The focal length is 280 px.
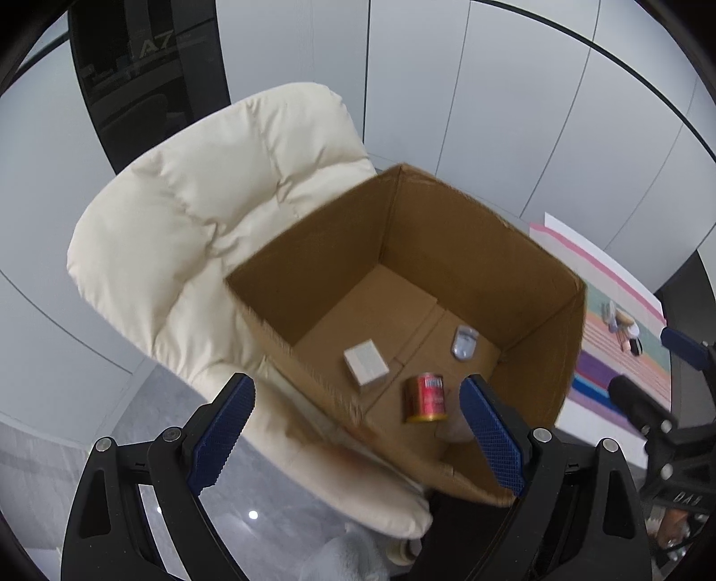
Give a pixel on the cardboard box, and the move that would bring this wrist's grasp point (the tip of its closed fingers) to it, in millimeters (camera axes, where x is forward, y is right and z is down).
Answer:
(470,250), offset (222, 157, -107)

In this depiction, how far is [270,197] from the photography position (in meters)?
0.413

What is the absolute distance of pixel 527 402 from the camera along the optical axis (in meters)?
0.245

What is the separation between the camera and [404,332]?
1.428 feet

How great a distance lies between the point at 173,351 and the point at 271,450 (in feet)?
0.540

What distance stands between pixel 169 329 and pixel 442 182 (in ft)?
1.256

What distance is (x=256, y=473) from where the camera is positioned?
654 mm

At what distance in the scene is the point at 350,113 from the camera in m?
1.069

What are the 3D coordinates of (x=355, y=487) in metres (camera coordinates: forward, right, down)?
(0.227, -0.001, 0.182)

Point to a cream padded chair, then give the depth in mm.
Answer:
[188,232], 296 mm

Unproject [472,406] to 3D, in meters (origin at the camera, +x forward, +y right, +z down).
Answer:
(0.098, 0.047, 0.042)

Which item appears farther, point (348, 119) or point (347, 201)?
point (348, 119)

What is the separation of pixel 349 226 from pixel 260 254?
0.137 m

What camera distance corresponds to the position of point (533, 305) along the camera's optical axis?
12.98 inches

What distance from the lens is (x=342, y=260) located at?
0.377m

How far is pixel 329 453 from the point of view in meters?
0.262

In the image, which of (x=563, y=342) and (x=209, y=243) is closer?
(x=563, y=342)

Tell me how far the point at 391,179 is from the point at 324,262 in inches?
5.57
